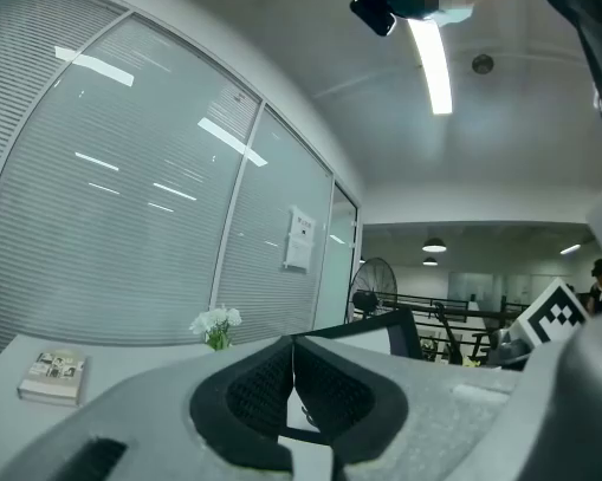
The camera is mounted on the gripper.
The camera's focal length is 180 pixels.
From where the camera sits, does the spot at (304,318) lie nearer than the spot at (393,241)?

yes

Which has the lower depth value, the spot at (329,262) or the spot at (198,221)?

the spot at (198,221)

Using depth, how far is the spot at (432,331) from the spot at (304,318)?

7.28 meters

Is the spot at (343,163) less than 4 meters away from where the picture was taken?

yes

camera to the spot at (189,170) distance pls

0.76 meters

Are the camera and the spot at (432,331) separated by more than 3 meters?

yes

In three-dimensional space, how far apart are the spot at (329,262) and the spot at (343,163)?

1.30 meters

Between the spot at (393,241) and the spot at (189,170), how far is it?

6.83 meters

